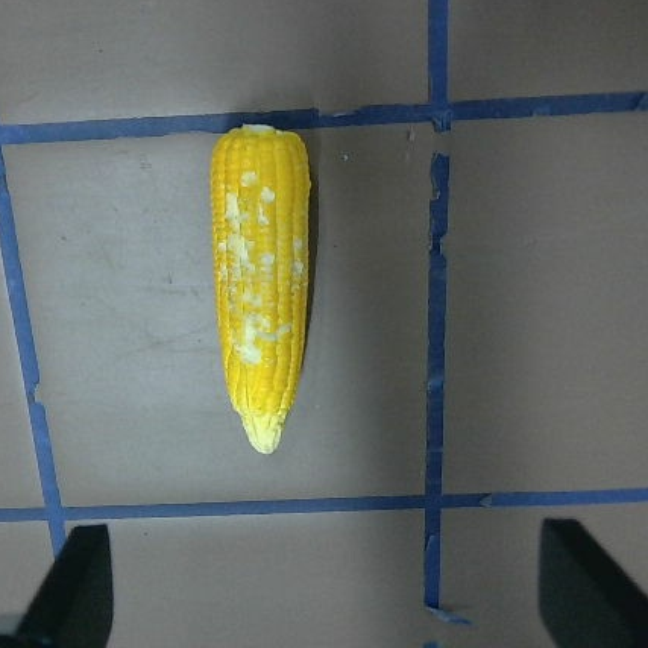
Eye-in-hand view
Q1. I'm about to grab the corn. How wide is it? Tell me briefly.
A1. The corn measures 0.049 metres across.

